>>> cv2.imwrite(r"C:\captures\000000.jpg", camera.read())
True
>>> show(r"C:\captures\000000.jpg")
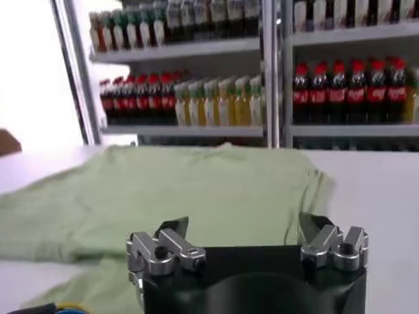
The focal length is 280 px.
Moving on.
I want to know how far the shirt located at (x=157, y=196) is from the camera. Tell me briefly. That's 51.5 cm.
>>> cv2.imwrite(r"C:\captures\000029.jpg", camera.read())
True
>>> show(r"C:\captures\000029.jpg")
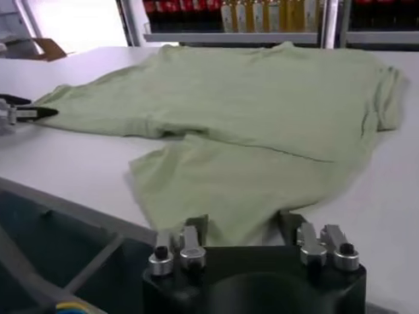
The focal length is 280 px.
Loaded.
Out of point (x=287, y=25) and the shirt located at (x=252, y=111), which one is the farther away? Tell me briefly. That would be point (x=287, y=25).
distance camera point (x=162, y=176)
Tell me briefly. The camera is 28.7 cm from point (x=162, y=176).
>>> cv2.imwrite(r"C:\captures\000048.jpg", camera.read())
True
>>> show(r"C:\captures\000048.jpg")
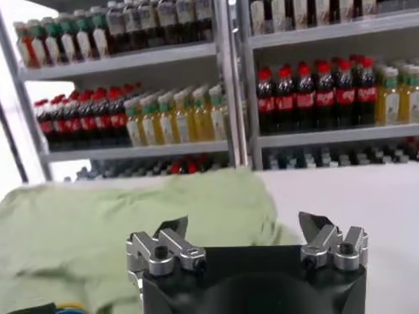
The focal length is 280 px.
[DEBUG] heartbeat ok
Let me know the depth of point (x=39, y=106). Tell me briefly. It's roughly 131.3 cm from the lens.
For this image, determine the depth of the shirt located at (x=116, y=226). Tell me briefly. It's roughly 44.0 cm from the lens.
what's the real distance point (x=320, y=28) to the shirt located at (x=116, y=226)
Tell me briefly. roughly 87.0 cm
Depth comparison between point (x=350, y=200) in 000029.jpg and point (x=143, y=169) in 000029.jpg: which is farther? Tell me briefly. The more distant is point (x=143, y=169) in 000029.jpg.
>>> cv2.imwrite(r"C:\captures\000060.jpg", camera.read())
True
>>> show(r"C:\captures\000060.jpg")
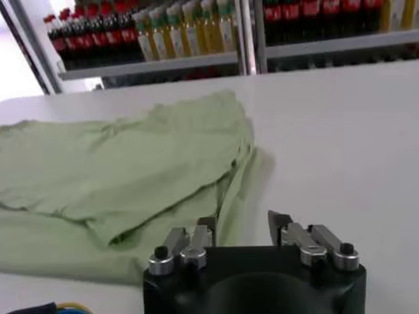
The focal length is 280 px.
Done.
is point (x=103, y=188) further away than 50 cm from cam nope
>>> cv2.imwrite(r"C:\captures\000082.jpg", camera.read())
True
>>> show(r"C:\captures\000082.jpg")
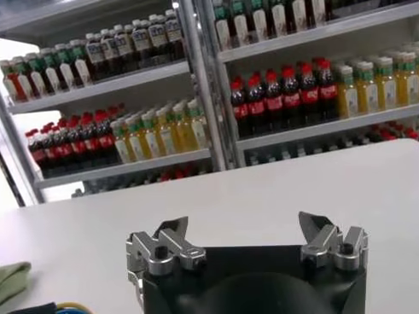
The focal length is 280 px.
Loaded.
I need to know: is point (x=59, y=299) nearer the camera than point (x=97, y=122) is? yep
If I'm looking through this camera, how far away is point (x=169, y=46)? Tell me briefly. About 117.9 cm.
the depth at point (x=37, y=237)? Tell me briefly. I'd estimate 58.3 cm.
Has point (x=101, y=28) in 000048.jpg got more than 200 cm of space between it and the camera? nope
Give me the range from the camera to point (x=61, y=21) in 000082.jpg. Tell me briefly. Close to 136.1 cm.
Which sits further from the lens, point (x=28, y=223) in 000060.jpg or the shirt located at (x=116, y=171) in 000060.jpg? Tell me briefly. The shirt located at (x=116, y=171) in 000060.jpg is deeper.
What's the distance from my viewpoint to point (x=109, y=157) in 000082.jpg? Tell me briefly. It's roughly 133.4 cm from the lens.
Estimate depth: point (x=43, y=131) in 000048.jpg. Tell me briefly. The camera is 132.5 cm from point (x=43, y=131) in 000048.jpg.
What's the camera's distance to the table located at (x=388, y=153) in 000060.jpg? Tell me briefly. The camera is 33.7 cm from the table located at (x=388, y=153) in 000060.jpg.
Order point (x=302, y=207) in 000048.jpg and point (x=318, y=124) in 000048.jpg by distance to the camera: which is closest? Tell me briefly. Point (x=302, y=207) in 000048.jpg is in front.
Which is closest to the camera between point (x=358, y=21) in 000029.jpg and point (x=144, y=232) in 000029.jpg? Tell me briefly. Point (x=144, y=232) in 000029.jpg is closest.
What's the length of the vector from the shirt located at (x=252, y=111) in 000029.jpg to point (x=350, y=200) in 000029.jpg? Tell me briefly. Roughly 21.0 cm in a straight line.
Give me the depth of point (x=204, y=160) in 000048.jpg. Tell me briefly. Somewhere near 128.5 cm.
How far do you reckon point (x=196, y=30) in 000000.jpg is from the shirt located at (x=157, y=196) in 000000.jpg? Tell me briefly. It's about 96.7 cm.
